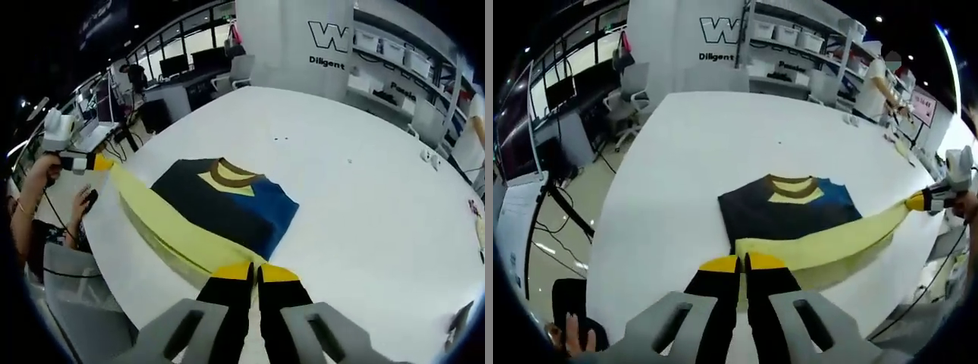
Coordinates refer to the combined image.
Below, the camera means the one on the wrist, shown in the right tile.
1. So how far away from us is the white bench at pixel (690, 151) in this picture?
16.5 inches.
2. What distance is there between the point at (775, 151) and the point at (679, 195)?
11.6 inches.
3. Say whether the point at (683, 144) is located less than 8.6 inches from the camera that shot this. Return a boolean.
False
